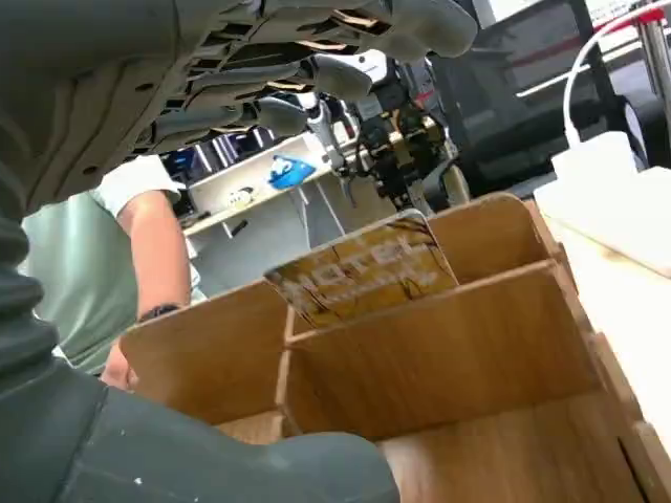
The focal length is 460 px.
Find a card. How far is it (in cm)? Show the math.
Location: (362, 277)
Edge pixels: (287, 301), (438, 246)
Size in pixels = sqrt((438 - 287)^2 + (301 - 246)^2) = 161 px
Real size ≈ 5.2 cm
Depth = focal length * real size / size in pixels = 460 * 5.2 / 161 = 14.9 cm
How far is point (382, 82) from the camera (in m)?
1.75
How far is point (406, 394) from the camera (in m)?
0.16
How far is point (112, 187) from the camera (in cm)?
72.3
